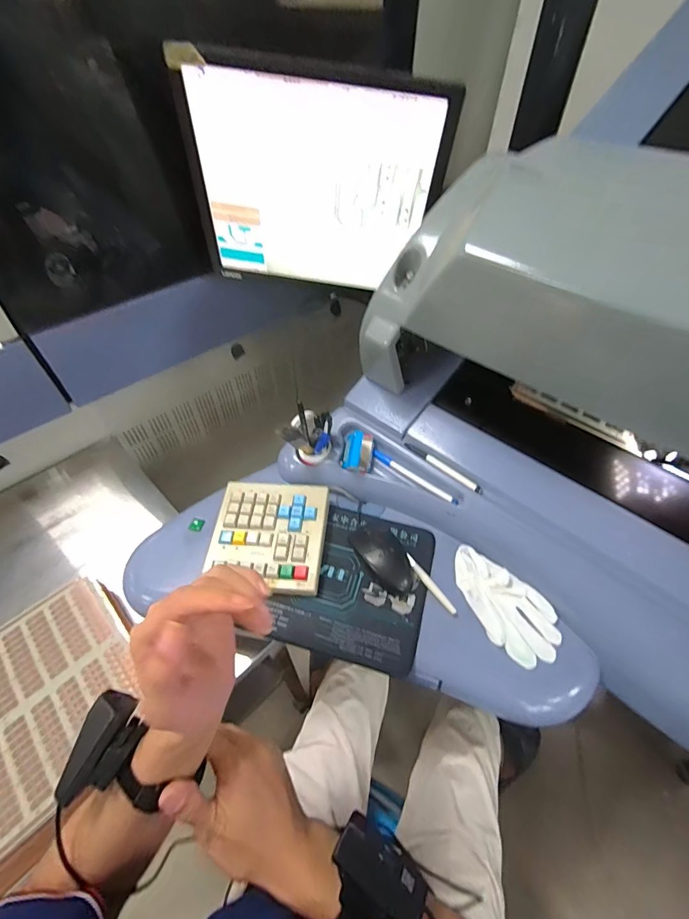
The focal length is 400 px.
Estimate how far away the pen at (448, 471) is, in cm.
57.6
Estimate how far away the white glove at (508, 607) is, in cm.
51.0
